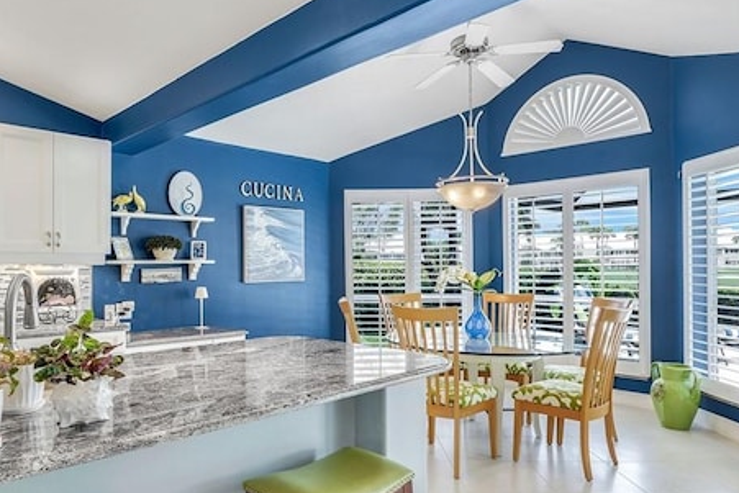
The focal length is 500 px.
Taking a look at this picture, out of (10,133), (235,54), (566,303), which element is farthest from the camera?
(566,303)

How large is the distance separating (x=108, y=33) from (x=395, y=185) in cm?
361

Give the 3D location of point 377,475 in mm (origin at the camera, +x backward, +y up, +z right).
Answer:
(-1640, -763, 25)

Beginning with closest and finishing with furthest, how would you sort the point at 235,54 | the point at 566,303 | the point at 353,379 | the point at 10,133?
1. the point at 353,379
2. the point at 235,54
3. the point at 10,133
4. the point at 566,303

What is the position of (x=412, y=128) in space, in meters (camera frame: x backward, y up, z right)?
(-5.88, 1.34, 0.47)

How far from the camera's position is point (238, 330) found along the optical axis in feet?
14.7

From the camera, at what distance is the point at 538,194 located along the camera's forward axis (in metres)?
5.52

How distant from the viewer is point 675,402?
4.10 meters

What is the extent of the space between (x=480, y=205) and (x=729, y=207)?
1.93 meters

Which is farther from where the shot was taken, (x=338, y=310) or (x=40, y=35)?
(x=338, y=310)

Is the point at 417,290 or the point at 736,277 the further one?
the point at 417,290

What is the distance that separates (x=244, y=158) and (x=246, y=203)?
470mm

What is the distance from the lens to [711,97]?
4292 millimetres

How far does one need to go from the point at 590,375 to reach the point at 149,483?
2705 mm

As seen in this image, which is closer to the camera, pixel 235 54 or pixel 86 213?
pixel 235 54

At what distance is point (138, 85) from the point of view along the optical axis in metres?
3.39

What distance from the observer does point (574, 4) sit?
3998 millimetres

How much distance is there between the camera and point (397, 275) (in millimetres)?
5831

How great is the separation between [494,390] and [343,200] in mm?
3060

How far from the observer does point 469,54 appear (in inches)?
148

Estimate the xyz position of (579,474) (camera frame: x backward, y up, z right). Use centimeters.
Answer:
(-324, -146, 133)

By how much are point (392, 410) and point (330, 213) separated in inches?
162

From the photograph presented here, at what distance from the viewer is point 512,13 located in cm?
428
